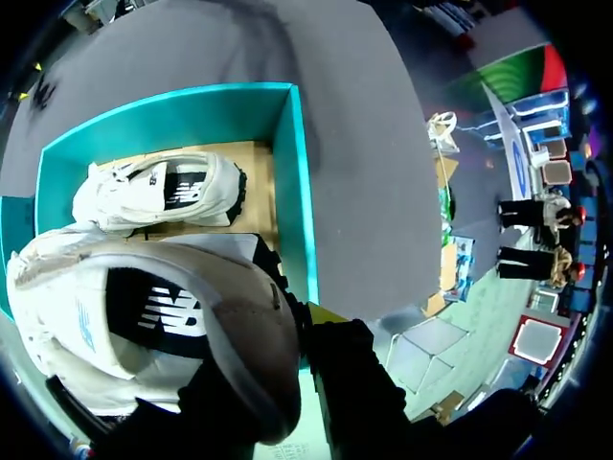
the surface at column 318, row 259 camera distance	0.323 m
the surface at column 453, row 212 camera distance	1.083 m
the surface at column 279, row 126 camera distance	0.228 m
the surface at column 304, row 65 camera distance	0.304 m
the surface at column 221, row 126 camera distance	0.220 m
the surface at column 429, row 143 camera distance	0.389 m
